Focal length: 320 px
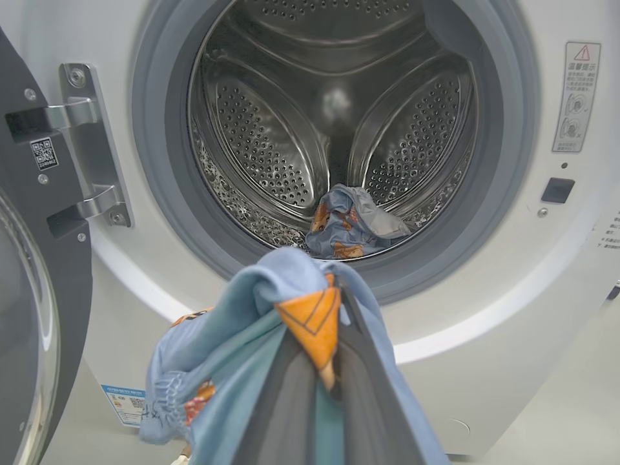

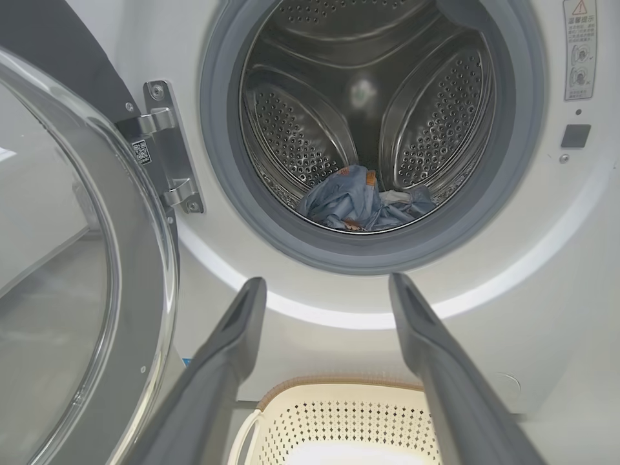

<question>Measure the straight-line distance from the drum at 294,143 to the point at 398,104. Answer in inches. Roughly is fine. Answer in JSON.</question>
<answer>{"result_in": 9}</answer>
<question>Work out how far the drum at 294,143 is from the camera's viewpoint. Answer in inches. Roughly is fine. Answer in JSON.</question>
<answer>{"result_in": 27}</answer>
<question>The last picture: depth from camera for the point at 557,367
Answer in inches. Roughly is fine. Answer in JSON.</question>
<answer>{"result_in": 15}</answer>
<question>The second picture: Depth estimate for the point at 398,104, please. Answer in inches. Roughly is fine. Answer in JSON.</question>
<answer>{"result_in": 23}</answer>
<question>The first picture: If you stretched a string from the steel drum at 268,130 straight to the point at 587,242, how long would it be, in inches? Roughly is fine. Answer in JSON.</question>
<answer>{"result_in": 20}</answer>
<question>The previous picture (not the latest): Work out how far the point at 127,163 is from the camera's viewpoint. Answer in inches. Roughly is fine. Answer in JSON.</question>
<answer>{"result_in": 11}</answer>
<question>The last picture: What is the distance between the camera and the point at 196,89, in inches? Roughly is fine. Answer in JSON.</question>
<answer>{"result_in": 12}</answer>
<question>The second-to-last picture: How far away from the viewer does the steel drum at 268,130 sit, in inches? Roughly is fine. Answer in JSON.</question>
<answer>{"result_in": 24}</answer>
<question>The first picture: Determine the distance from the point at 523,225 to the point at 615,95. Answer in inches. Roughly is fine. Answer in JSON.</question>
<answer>{"result_in": 5}</answer>
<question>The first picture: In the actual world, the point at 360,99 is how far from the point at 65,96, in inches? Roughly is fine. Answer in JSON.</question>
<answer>{"result_in": 17}</answer>
